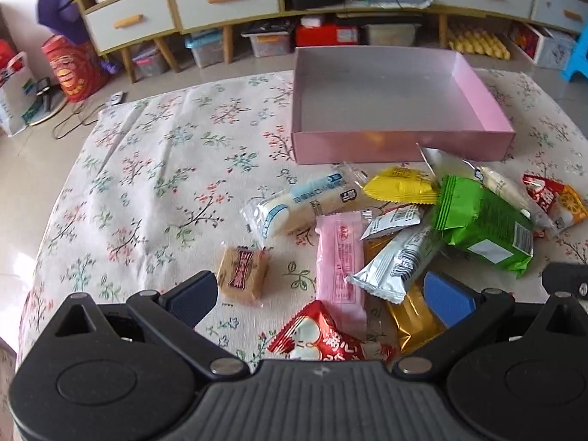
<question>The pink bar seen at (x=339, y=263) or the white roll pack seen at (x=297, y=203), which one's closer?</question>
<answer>The pink bar</answer>
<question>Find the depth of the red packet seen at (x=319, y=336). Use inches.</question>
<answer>8.2 in</answer>
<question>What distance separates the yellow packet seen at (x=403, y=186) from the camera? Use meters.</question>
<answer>0.248 m</answer>
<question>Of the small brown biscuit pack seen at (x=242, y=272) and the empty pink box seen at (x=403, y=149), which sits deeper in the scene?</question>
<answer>The empty pink box</answer>
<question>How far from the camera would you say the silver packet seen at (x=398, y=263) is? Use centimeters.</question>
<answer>21.3 cm</answer>
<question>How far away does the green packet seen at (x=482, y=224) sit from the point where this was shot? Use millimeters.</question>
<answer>214 mm</answer>
